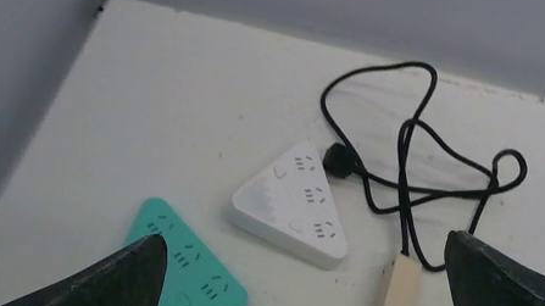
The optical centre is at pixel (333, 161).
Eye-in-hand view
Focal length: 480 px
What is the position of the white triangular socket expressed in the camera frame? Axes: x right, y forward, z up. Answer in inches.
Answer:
[-1.6, 20.0, -1.8]
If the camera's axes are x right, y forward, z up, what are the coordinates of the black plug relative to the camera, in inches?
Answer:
[0.2, 21.9, 0.1]
